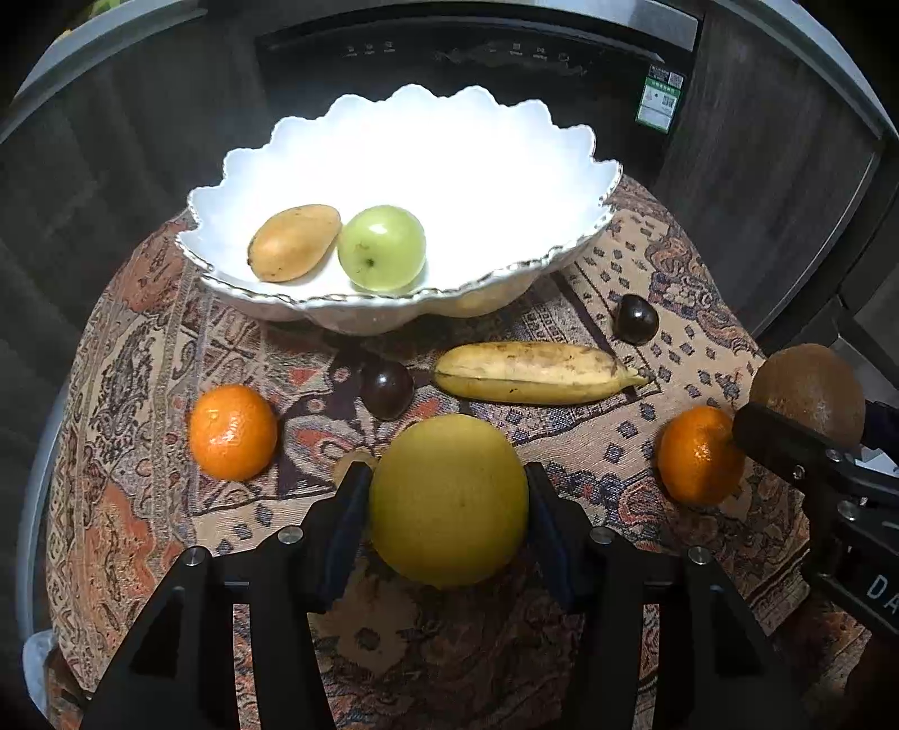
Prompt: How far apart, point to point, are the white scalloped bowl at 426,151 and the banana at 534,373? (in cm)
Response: 23.4

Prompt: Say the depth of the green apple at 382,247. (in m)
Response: 0.162

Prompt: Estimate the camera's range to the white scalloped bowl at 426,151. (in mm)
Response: 255

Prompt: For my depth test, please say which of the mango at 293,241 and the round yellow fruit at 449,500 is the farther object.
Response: mango

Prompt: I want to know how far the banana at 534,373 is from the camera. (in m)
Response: 0.147

